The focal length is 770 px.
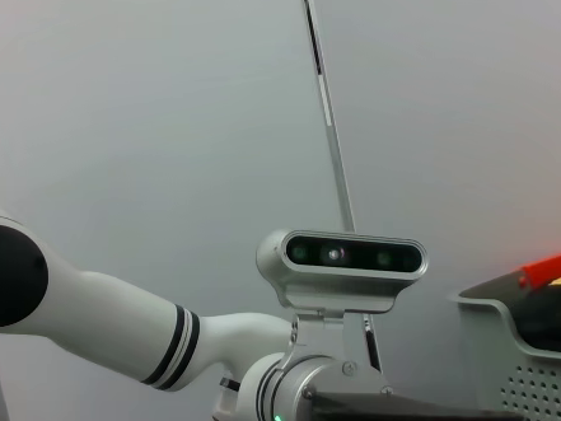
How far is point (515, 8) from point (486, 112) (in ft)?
0.32

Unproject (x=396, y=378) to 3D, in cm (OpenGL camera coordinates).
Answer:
(11.5, -16.6, -75.8)

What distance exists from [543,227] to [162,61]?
1.311 feet

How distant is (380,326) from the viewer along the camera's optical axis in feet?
2.49

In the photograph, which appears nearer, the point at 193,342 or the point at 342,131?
the point at 193,342

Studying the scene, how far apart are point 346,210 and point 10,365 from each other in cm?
36.8

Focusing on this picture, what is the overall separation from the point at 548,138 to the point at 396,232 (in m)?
0.17

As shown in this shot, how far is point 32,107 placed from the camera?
0.75m

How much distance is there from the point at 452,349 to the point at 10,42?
20.49 inches

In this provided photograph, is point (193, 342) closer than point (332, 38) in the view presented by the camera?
Yes

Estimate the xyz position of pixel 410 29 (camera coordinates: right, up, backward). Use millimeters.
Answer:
(122, 170, -738)

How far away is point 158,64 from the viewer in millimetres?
746

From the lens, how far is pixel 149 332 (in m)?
0.47

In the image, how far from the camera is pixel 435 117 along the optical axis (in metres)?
0.74

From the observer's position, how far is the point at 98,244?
0.76m

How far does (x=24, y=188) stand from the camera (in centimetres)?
75.5

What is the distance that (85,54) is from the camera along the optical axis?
2.452 ft

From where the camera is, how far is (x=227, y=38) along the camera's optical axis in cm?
74.3

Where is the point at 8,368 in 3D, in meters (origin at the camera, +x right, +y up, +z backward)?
(-0.271, -0.157, -0.767)

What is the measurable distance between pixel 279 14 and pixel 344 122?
119 millimetres
